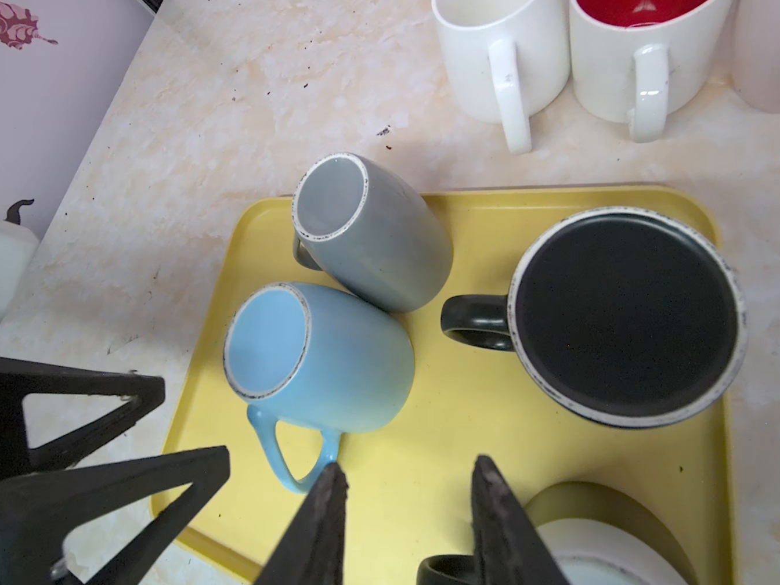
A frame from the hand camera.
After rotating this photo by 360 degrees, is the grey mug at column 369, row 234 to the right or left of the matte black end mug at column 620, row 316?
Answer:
left
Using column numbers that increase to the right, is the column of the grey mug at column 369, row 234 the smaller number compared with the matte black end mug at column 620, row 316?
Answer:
yes
